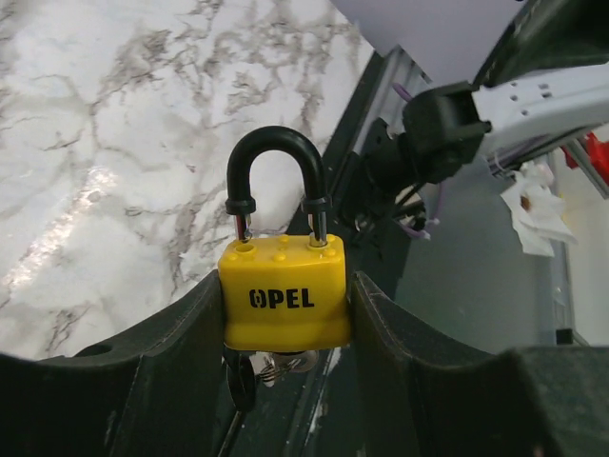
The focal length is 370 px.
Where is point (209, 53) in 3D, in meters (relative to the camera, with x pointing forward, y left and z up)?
(0.395, 0.104, 0.191)

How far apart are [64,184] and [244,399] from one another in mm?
221

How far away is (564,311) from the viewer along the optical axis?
2.340 feet

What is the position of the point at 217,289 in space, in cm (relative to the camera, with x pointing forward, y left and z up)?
(12.4, 3.0, -1.9)

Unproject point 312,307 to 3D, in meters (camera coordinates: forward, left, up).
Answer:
(0.126, -0.002, -0.025)

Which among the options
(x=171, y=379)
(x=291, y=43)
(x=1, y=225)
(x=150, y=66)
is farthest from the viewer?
(x=291, y=43)

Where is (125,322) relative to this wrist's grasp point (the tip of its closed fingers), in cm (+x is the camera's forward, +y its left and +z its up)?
(11.6, 12.4, -4.5)

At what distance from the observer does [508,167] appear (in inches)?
28.23

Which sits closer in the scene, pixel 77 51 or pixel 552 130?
pixel 77 51

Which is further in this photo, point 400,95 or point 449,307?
point 400,95

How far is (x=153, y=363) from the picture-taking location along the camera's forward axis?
0.228ft

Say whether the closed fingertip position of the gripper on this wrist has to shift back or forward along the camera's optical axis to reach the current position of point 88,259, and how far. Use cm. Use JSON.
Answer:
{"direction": "forward", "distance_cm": 11.5}

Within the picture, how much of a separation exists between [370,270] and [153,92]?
0.946 ft

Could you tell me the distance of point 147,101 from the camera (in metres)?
0.333

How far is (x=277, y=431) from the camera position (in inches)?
11.96

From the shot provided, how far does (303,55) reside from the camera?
0.491 m

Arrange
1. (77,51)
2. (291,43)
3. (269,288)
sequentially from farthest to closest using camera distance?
1. (291,43)
2. (77,51)
3. (269,288)

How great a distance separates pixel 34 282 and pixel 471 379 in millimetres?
280

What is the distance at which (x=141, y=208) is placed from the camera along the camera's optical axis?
0.298 meters

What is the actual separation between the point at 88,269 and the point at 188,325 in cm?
21.2

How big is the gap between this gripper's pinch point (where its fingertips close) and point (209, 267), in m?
0.185

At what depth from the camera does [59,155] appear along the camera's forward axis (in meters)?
0.275

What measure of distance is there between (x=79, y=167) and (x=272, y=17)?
0.329 m

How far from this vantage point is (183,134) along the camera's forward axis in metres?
0.343

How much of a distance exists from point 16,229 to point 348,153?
354mm

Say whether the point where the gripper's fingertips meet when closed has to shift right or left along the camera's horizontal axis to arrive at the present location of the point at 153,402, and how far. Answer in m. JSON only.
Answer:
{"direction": "left", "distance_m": 0.023}

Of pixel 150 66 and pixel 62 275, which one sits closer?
pixel 62 275
